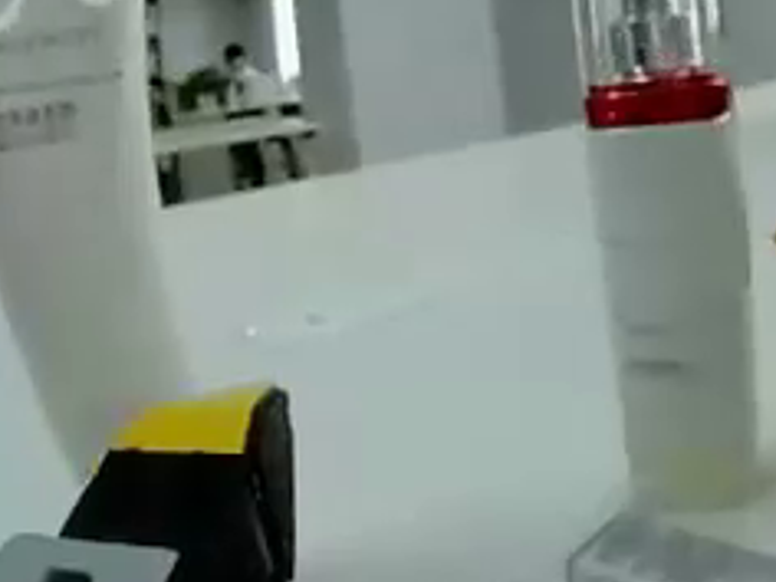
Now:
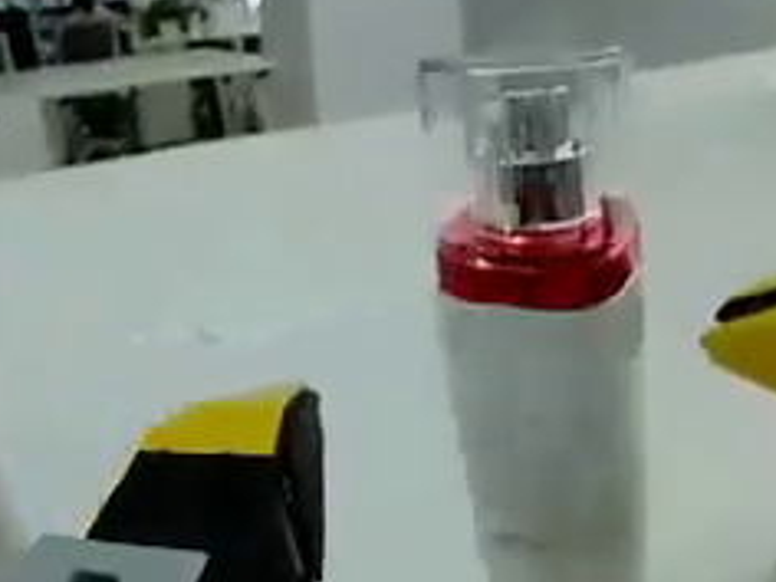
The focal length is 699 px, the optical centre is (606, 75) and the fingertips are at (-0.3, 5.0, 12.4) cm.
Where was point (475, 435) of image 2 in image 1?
[615, 260]
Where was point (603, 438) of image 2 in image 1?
[721, 248]
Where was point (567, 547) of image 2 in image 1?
[696, 367]
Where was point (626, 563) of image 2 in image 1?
[743, 400]
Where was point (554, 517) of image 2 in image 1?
[686, 318]
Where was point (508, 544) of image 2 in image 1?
[645, 369]
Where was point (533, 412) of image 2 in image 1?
[664, 227]
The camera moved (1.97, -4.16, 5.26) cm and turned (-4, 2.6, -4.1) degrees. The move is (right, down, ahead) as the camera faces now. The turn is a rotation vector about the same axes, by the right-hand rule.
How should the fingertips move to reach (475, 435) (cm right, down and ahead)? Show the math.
Same point in image 1: (615, 260)
Lens distortion: too large to triangulate
Depth ~ 13.2 cm
Right of the camera ~ -2.8 cm
Down from the camera ~ 7.6 cm
From the fingertips = (right, down, depth) - fingertips = (-2.8, 7.6, 13.2) - (-0.3, 5.0, 12.4) = (-2.5, 2.6, 0.8) cm
Between the fingers? no
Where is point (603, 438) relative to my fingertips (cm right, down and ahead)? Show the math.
Same point in image 1: (721, 248)
Lens distortion: too large to triangulate
Depth ~ 13.1 cm
Right of the camera ~ -0.1 cm
Down from the camera ~ 7.5 cm
From the fingertips = (right, down, depth) - fingertips = (-0.1, 7.5, 13.1) - (-0.3, 5.0, 12.4) = (0.2, 2.5, 0.7) cm
Between the fingers? no
